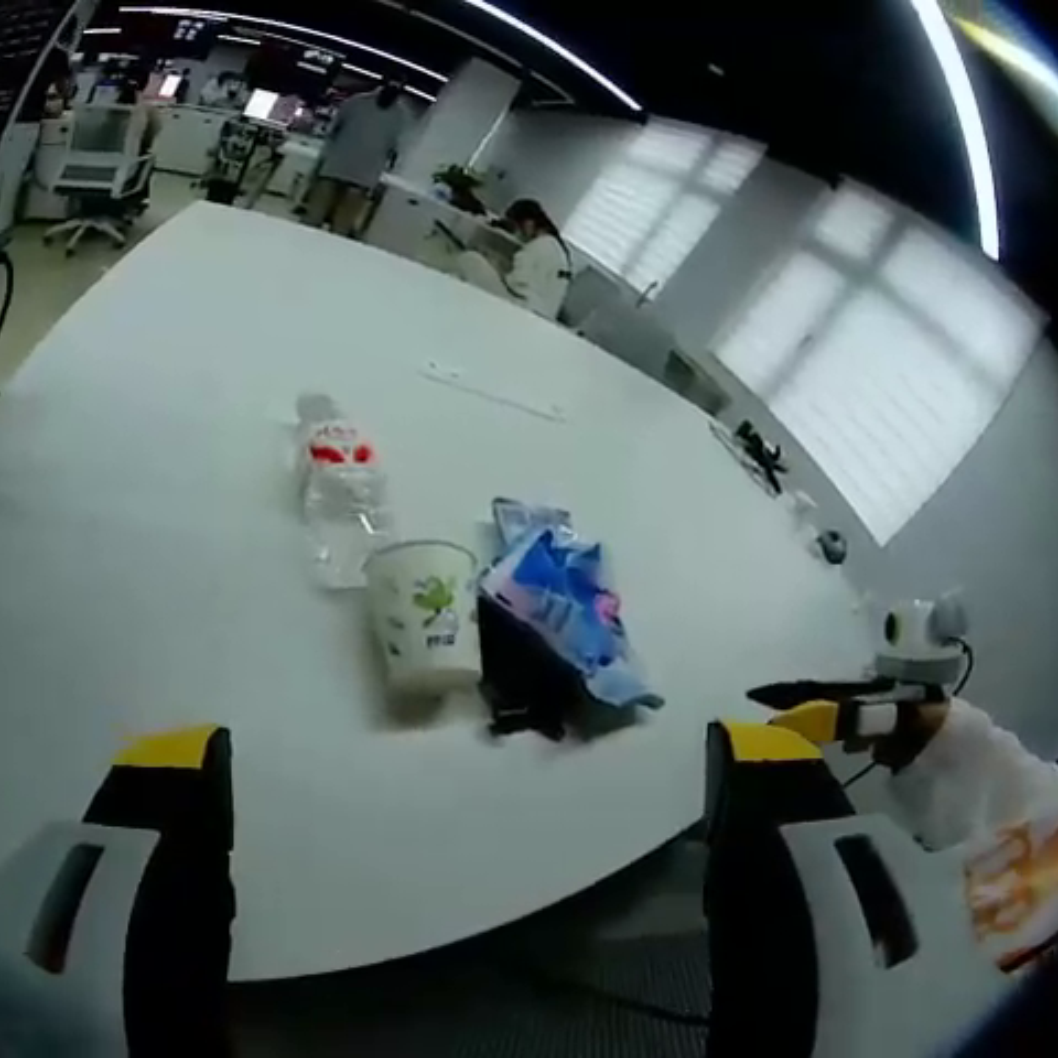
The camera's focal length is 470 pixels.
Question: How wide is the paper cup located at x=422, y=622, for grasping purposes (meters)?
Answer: 0.06

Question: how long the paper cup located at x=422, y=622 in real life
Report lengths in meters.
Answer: 0.09

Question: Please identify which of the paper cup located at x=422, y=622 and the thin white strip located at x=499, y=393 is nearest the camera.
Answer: paper cup

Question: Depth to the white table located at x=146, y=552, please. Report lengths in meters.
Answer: 0.25

